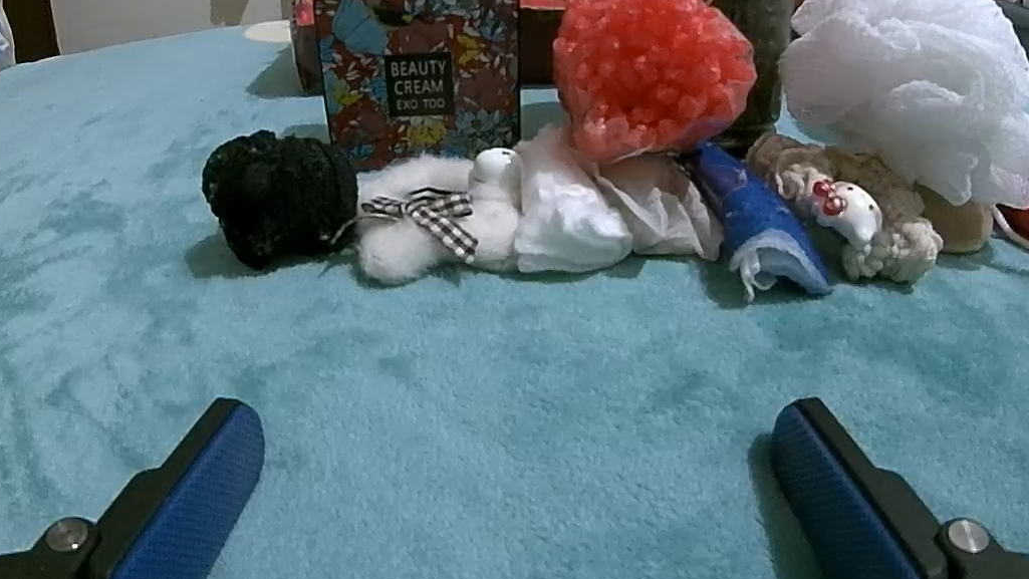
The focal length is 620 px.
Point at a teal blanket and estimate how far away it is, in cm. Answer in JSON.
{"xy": [515, 487], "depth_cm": 10.0}
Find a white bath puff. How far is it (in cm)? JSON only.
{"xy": [912, 81], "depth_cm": 14.0}
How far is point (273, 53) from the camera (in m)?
0.378
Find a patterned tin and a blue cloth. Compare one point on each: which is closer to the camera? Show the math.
Patterned tin: pixel (420, 66), depth ≈ 19.5 cm
Blue cloth: pixel (766, 227), depth ≈ 14.3 cm
Compare the depths: 14.3 < 19.5
Closer to the camera: blue cloth
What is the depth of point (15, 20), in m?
1.084
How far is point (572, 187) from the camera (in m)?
0.161
